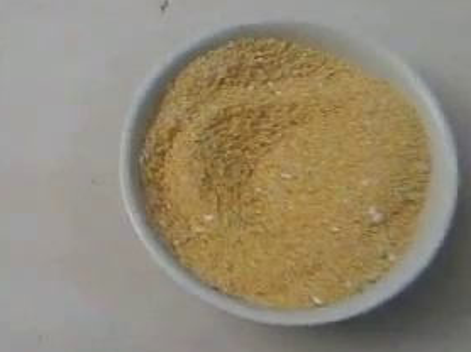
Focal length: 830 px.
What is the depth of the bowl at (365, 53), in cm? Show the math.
Real size ≈ 12.7 cm
Opposite edges: (121, 173), (458, 173)
Size in pixels = 458 − 121 = 337 px
Depth = focal length × real size ÷ size in pixels = 830 × 12.7 ÷ 337 = 31.3 cm
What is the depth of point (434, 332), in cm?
35.2
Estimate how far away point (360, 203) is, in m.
0.32
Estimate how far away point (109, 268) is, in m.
0.36
